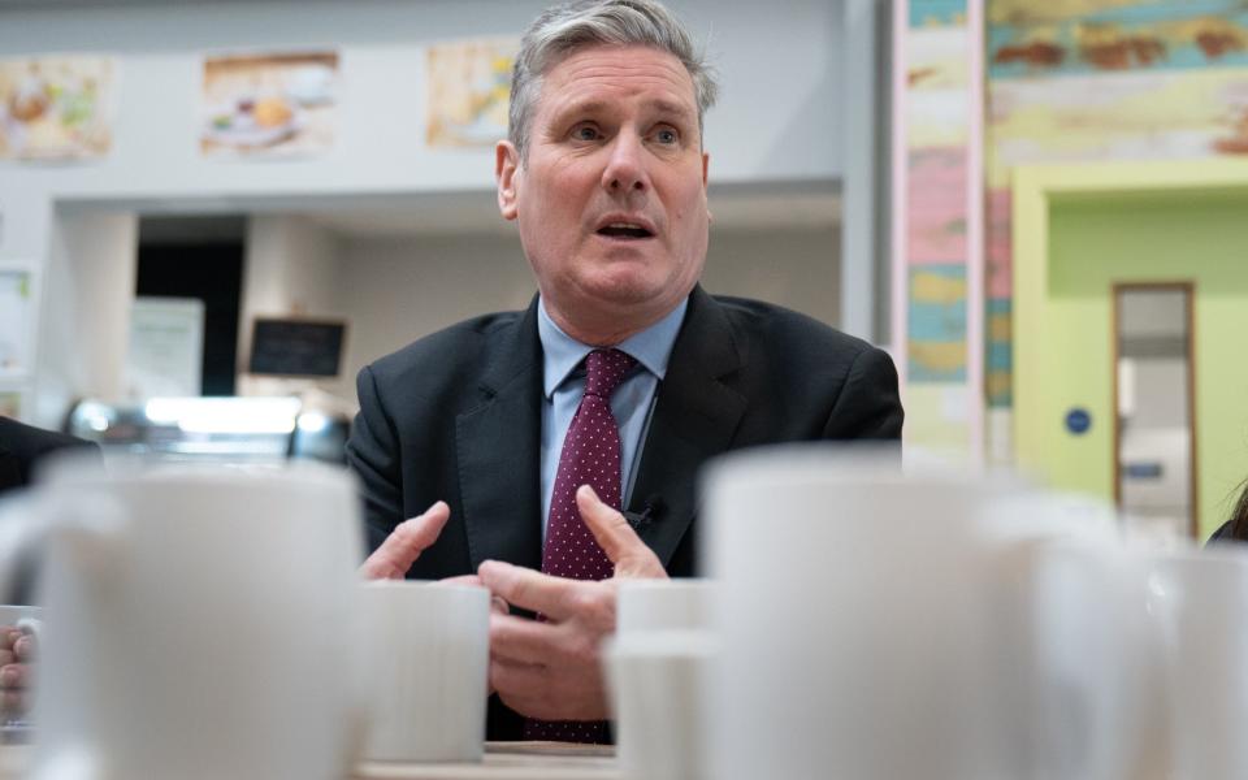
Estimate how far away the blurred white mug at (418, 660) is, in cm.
77.3
